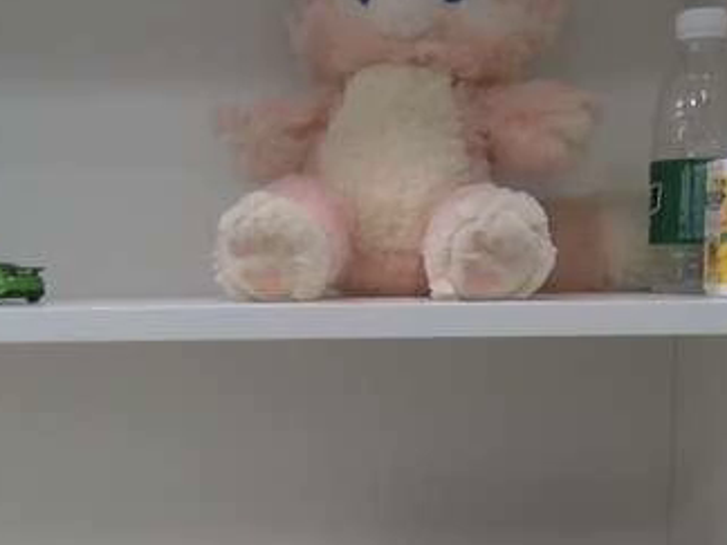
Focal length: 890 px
* **the spot at (41, 198) depth value (mm):** 711
* **distance the spot at (41, 198) to the spot at (351, 380) (mm):** 280
* **measured depth of the spot at (180, 28) (mm):** 707
* **the spot at (151, 234) camera depth (mm):** 710
* **the spot at (384, 122) z distance from camera (mm):** 577
* **the spot at (351, 380) distance from lens (mm):** 707
* **camera range to the spot at (405, 499) (mm):** 707
